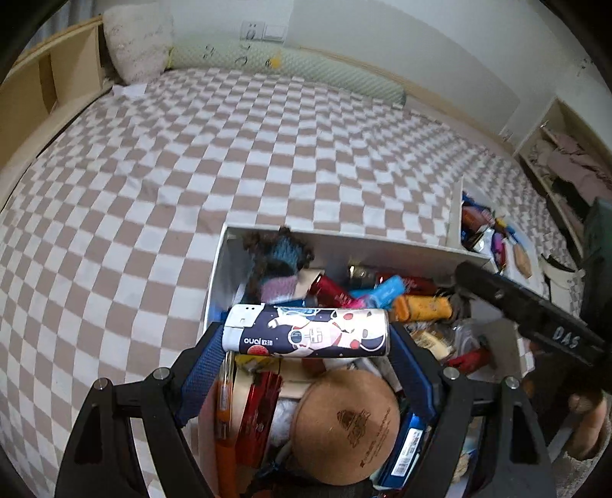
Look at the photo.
**Estimate the dark blue astronaut-print lighter near (308, 331)'s real width, not how big it looks in the image. Use mm. Number only.**
24

**Please tell me whether the round cork coaster near (346, 421) or the white box near (367, 245) is farther from the camera.**
white box

**The white box near (367, 245) and the round cork coaster near (346, 421): distance? Use mm. Number only.**
146

